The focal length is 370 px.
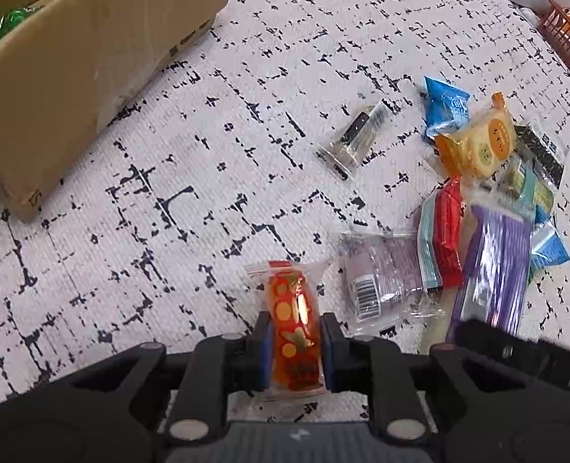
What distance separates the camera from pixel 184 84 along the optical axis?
0.720ft

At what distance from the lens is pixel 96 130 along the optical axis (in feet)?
0.580

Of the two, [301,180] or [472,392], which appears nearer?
[472,392]

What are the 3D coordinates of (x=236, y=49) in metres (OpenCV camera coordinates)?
(-0.036, -0.131, 0.242)

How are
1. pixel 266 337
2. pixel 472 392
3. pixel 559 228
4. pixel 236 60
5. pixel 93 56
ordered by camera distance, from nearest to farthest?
pixel 472 392
pixel 266 337
pixel 93 56
pixel 236 60
pixel 559 228

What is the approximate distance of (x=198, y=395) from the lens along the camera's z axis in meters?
0.072

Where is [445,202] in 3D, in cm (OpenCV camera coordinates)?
(9.2, -1.7, 19.9)

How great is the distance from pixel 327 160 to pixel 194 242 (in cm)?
9.6

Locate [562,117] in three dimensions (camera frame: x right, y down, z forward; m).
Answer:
(0.339, -0.142, 0.345)

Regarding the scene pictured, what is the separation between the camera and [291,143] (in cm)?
22.3

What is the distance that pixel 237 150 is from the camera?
0.690 feet

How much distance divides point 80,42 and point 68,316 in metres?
0.124

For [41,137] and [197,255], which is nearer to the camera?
[41,137]

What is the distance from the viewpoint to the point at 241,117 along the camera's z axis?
220 millimetres

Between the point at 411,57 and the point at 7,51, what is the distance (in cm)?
29.7

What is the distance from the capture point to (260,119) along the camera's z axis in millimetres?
224

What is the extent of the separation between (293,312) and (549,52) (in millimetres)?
516

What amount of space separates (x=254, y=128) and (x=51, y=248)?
0.136 meters

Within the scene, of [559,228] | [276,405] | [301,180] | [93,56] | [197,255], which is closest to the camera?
[93,56]

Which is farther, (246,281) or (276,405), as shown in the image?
(246,281)

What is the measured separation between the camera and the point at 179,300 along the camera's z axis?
0.561 feet

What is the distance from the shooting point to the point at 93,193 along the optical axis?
18.0 centimetres

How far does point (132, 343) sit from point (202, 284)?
0.148ft
